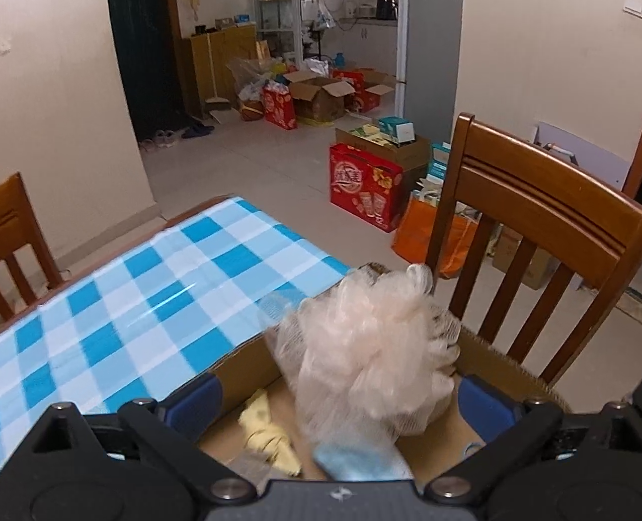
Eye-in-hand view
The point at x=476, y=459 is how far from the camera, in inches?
2.6
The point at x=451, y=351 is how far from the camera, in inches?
11.5
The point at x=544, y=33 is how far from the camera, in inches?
43.4
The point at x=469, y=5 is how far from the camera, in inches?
50.0
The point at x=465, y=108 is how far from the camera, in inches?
62.3
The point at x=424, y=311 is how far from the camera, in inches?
10.7
